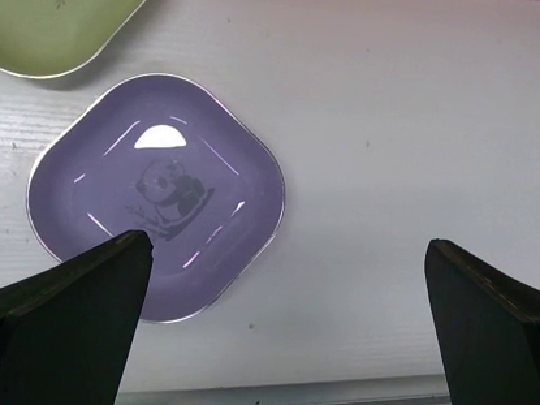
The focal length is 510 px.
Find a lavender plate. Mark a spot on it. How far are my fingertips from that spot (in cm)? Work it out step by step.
Where the fingertips would meet: pixel (284, 245), depth ≈ 14.9 cm
Lavender plate: pixel (156, 160), depth ≈ 35.9 cm
Forward = object depth - fingertip depth = 35.9 - 14.9 = 21.0 cm
Right of the fingertips ≈ -9.9 cm
Down from the fingertips ≈ -3.6 cm
Total distance = sqrt(forward^2 + right^2 + down^2) = sqrt(21.0^2 + (-9.9)^2 + (-3.6)^2) = 23.5 cm
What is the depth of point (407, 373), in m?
0.410
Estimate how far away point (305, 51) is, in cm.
38.6
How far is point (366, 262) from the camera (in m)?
0.400
